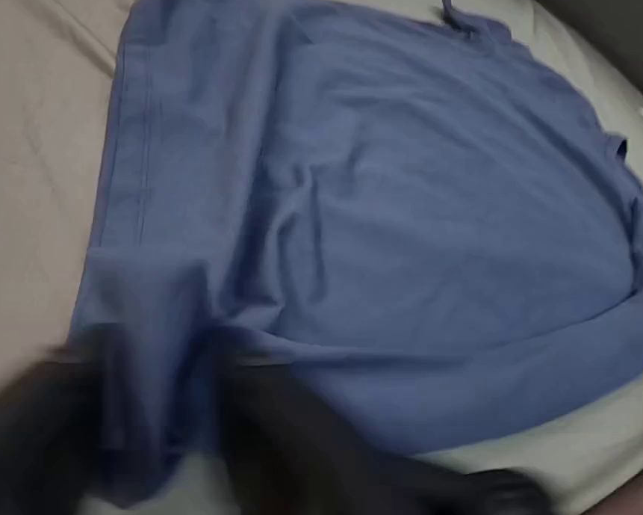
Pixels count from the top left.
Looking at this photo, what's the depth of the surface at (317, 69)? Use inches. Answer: 13.4
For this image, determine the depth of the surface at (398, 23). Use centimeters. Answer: 48.2
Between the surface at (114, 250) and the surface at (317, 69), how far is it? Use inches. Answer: 9.8
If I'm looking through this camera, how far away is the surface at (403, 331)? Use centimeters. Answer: 22.8
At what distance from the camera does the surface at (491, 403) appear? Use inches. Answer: 8.3
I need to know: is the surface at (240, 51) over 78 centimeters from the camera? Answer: No
